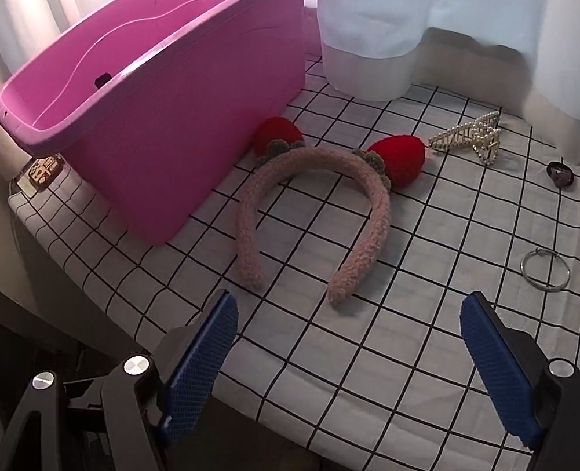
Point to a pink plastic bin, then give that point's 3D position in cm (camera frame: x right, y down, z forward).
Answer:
(159, 87), at (-10.5, -11.0, 24.4)

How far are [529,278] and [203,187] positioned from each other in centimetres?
33.8

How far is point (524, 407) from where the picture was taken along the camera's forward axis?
60 mm

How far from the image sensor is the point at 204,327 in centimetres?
9.7

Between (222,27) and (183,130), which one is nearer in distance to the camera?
(222,27)

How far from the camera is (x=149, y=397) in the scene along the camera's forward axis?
0.075 meters

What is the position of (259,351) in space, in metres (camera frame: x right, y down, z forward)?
(-0.028, 0.098, 0.288)

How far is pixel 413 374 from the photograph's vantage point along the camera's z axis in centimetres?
25.5

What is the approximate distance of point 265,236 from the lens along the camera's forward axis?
34.8 centimetres

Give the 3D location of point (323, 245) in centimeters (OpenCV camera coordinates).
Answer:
(3.1, 0.9, 33.1)

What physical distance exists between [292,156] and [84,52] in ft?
1.031

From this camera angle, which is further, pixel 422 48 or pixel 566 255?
pixel 422 48

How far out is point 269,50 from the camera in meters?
0.344

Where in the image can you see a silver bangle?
(547, 269)

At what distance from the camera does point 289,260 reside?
1.082ft

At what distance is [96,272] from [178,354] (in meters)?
0.328

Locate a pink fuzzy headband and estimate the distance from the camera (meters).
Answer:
[378, 219], 0.303 meters

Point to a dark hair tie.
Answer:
[561, 174]

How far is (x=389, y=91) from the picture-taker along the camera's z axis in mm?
413

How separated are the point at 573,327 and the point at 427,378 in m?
0.147

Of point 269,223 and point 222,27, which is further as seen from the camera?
point 269,223
